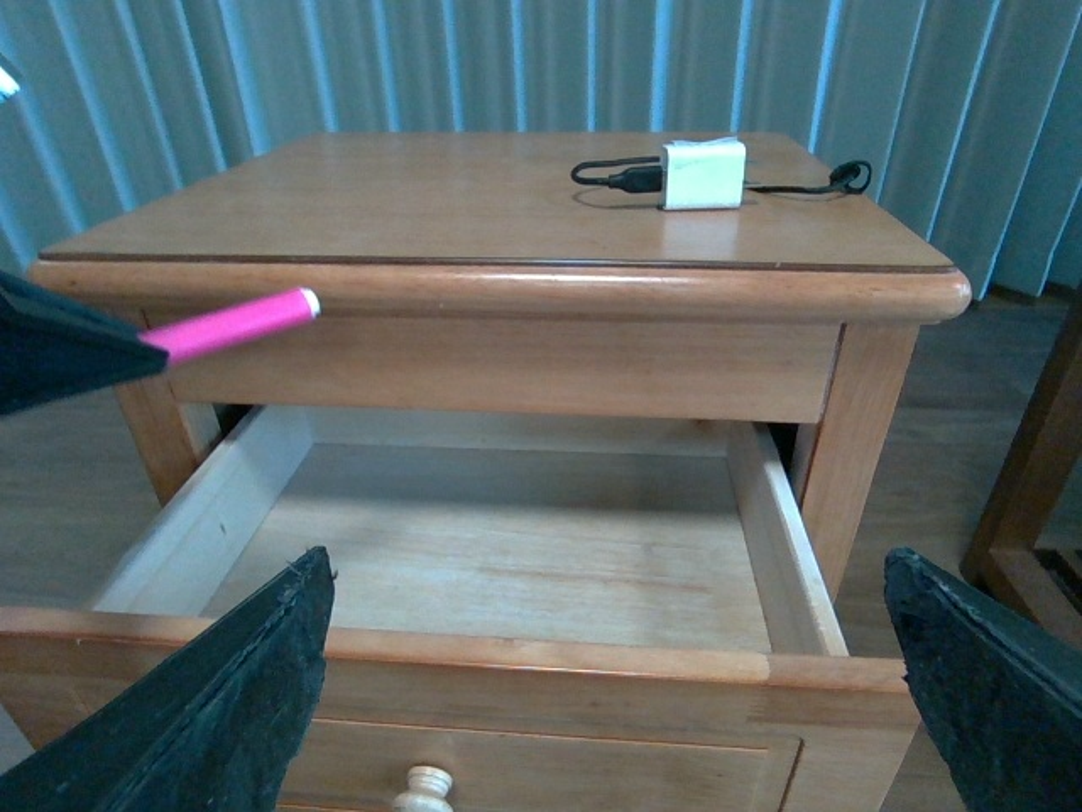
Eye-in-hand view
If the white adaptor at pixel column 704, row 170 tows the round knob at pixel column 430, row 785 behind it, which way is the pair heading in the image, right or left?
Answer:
right
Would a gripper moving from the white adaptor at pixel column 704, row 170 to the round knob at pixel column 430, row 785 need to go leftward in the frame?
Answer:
yes
